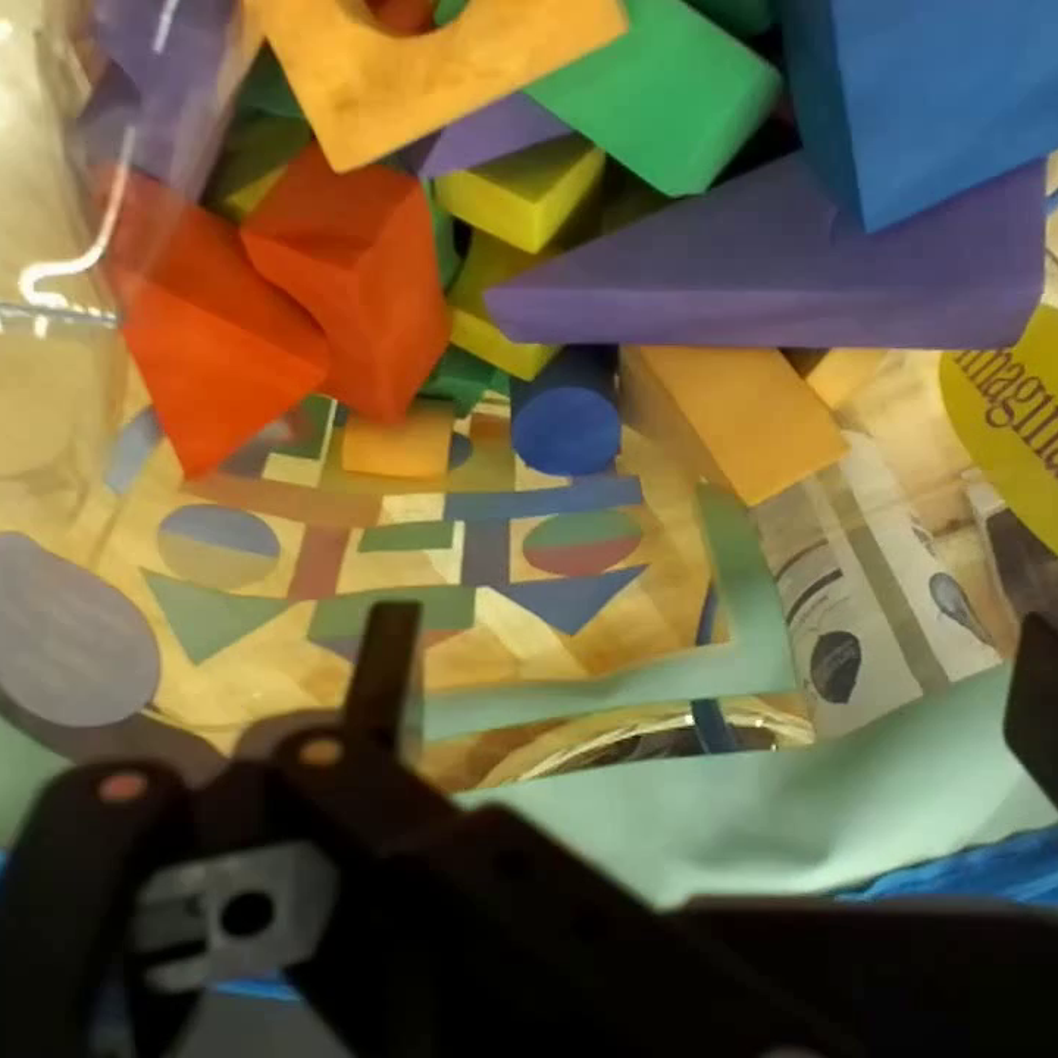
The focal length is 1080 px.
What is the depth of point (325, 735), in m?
0.116
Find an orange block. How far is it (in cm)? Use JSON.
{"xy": [450, 52], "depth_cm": 23.9}
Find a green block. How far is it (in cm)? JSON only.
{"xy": [678, 94], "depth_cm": 25.1}
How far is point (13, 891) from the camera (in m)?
0.091
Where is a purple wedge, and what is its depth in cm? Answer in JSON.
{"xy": [788, 272], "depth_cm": 29.2}
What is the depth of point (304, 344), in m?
0.305
